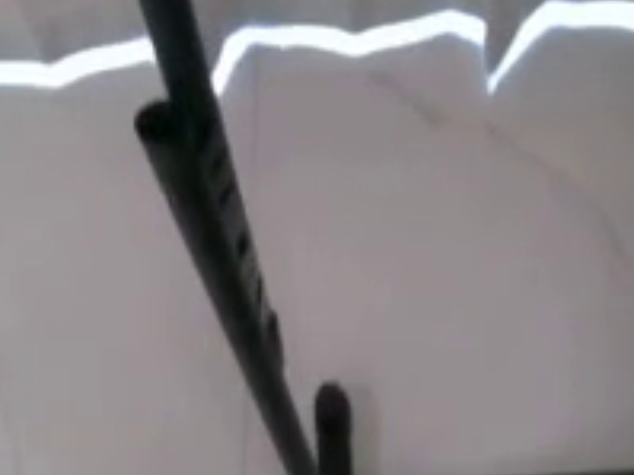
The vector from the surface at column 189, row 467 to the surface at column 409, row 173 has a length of 0.462 metres.
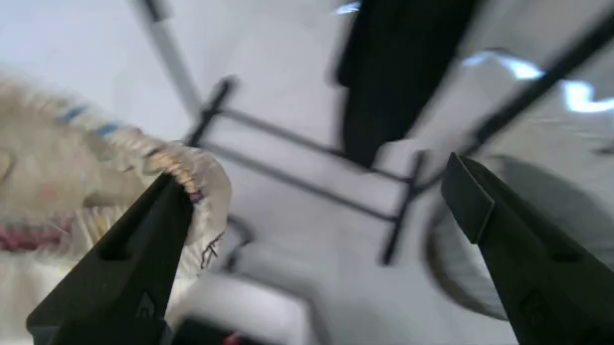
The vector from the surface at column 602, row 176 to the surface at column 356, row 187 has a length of 0.597 metres.
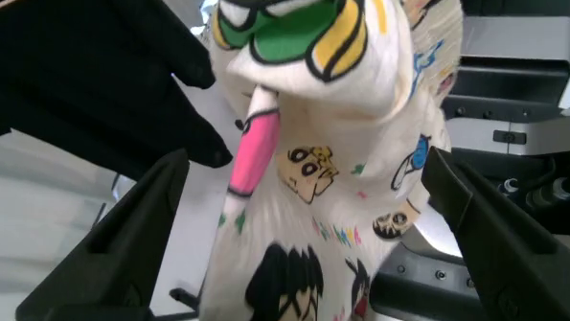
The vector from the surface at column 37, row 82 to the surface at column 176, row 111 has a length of 0.255 metres.
